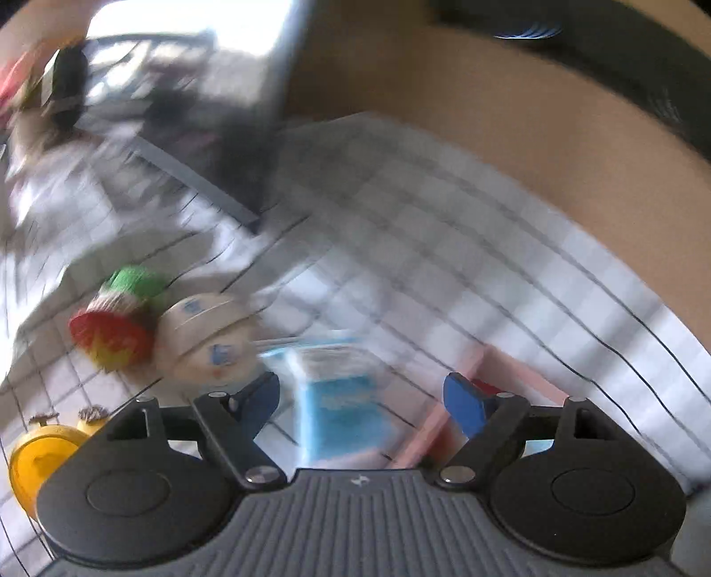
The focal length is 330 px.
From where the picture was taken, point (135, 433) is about 0.066 m away.
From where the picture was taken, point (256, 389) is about 0.099 m away.
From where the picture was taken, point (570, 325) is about 0.249 m away.
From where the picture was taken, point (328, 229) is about 0.297 m away.
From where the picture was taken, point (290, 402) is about 0.247 m away.
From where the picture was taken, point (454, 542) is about 0.040 m away.
